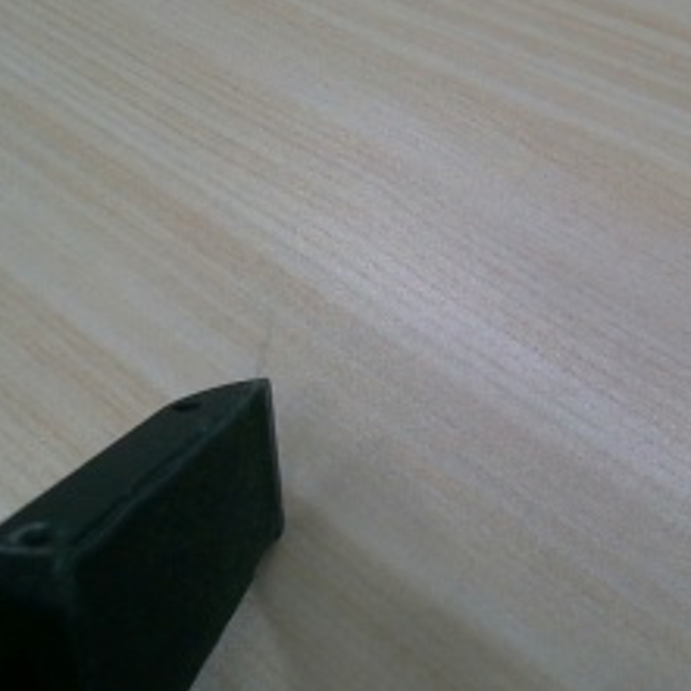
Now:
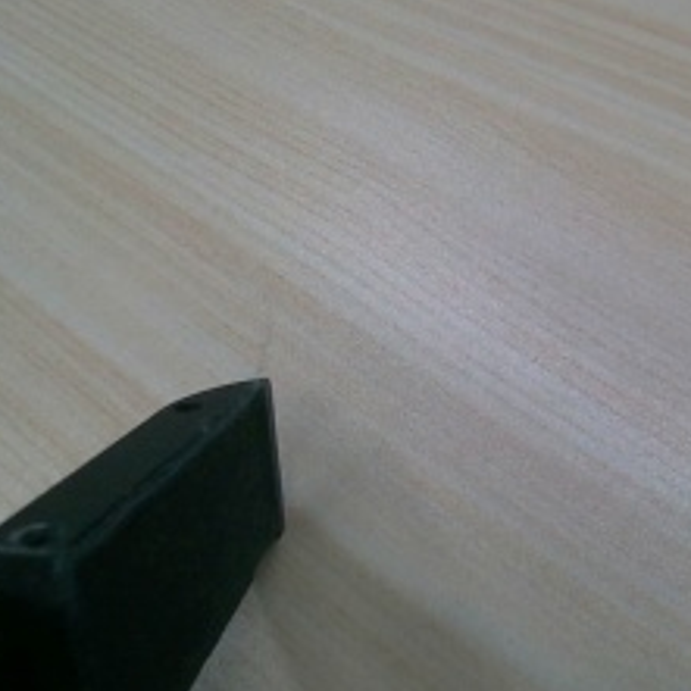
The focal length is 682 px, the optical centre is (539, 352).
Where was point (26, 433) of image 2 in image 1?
[29, 425]
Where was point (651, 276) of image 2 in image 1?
[650, 267]
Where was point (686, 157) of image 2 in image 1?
[683, 149]
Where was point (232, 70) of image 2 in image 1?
[232, 65]
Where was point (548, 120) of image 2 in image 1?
[546, 113]
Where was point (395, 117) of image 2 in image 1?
[394, 111]
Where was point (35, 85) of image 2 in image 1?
[35, 82]
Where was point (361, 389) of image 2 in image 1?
[362, 379]
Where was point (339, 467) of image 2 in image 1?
[341, 457]
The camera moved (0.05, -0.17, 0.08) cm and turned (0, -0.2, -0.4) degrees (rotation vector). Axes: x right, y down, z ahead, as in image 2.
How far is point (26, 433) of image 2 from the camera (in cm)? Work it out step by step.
In image 1: (29, 425)
Lens distortion: small
Corrected for the turn = (29, 425) rotated by (0, 0.2, 0.4) degrees = (32, 421)
Shift in y = 421 - 433 = -12 px
Pixels from centre = 421 - 352 = 69 px
Depth = (focal length · move down - pixels from centre · move ahead) / shift = (682 · (-0.17) - 69 · 0.08) / (-12) = (-115.94 - 5.52) / (-12) = -121.46 / (-12) = 10.1 cm
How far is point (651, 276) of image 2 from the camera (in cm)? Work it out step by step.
In image 1: (650, 267)
Lens distortion: small
Corrected for the turn = (650, 267) rotated by (0, 0.2, 0.4) degrees = (653, 268)
Shift in y = 268 - 276 = -8 px, too small to triangulate
Depth ≈ 11.6 cm
